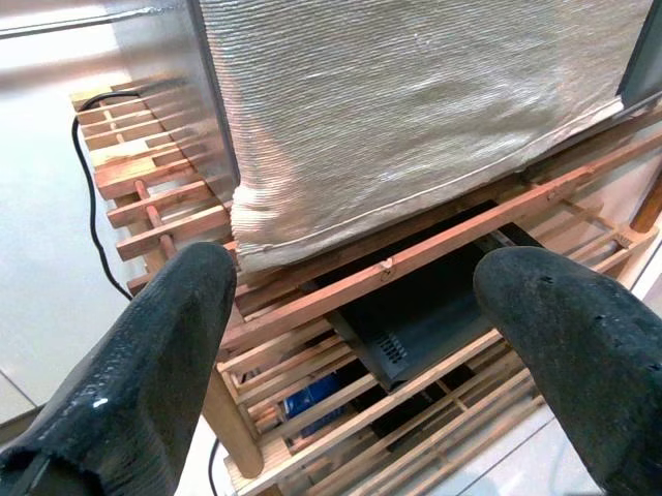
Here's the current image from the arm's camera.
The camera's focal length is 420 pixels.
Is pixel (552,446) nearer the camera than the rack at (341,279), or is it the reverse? The rack at (341,279)
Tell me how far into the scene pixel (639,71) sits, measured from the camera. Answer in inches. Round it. 13 inches
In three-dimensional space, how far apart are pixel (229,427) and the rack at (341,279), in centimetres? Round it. 13 centimetres
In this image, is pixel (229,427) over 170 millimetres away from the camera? Yep
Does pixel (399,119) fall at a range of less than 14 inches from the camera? Yep
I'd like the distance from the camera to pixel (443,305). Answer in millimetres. 431 millimetres
